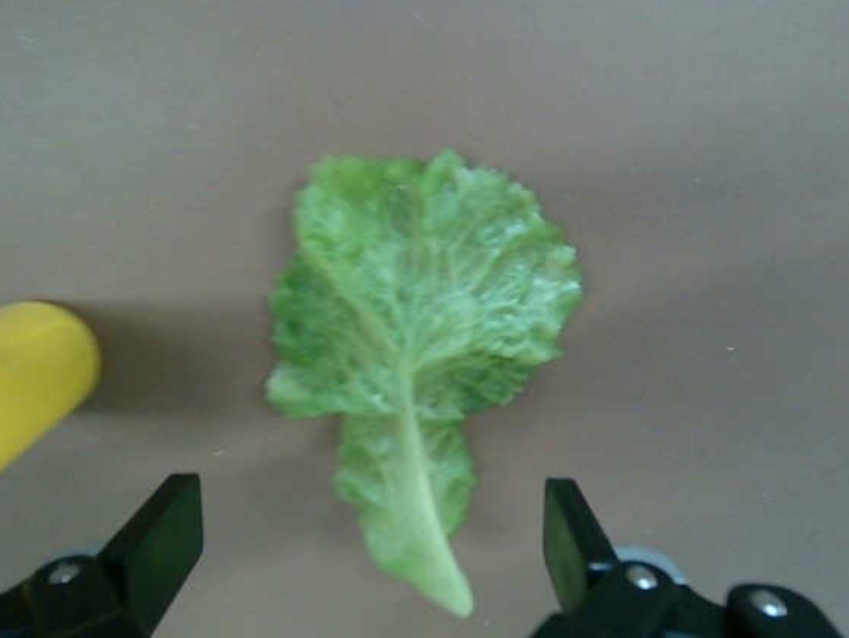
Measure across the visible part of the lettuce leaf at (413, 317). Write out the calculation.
Real size ≈ 13.6 cm
Edge pixels: (350, 500), (467, 166)
Size in pixels = √((467 − 350)² + (500 − 166)²) = 354 px
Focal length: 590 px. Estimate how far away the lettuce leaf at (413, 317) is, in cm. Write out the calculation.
Distance from the camera = focal length × real size ÷ size in pixels = 590 × 13.6 ÷ 354 = 22.7 cm
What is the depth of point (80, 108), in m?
0.210
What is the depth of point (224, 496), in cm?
24.8
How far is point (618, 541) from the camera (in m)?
0.263
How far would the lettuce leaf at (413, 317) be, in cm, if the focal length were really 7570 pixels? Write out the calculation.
Distance from the camera = focal length × real size ÷ size in pixels = 7570 × 13.6 ÷ 354 = 290.8 cm
